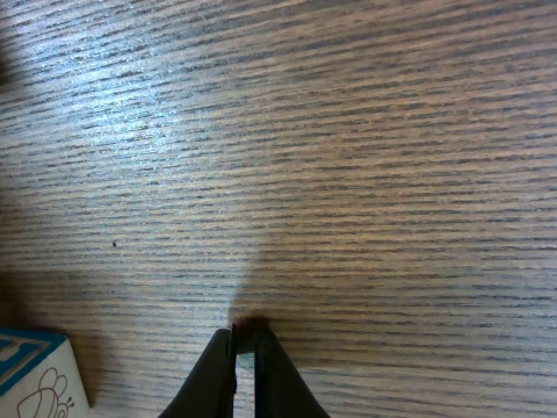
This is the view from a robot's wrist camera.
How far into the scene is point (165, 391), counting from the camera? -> 11.0 centimeters
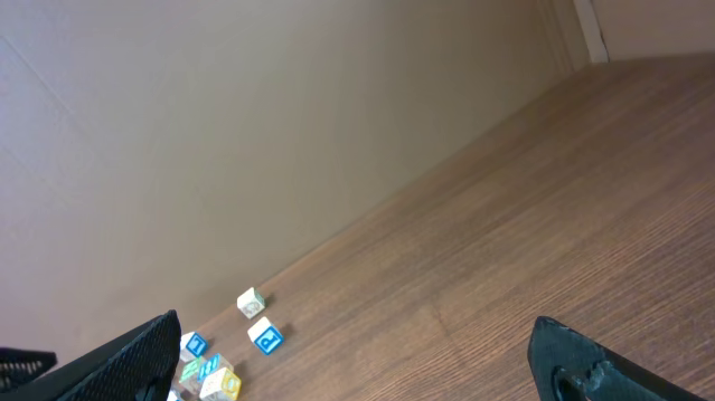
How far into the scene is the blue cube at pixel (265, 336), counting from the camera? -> 45.1 centimeters
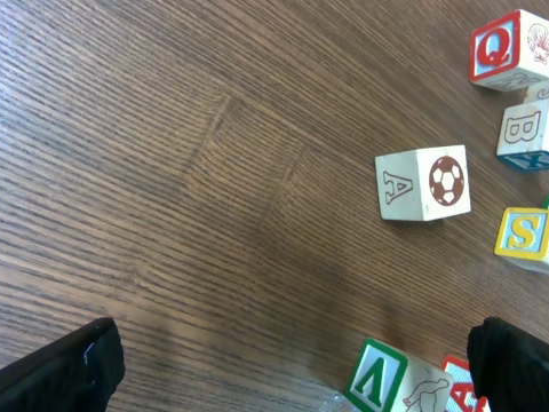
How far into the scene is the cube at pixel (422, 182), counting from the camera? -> 15.0 centimeters
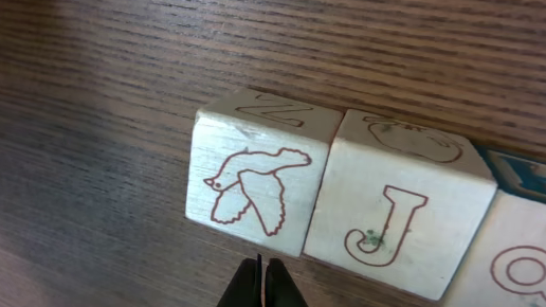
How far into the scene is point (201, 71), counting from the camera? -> 10.3 centimeters
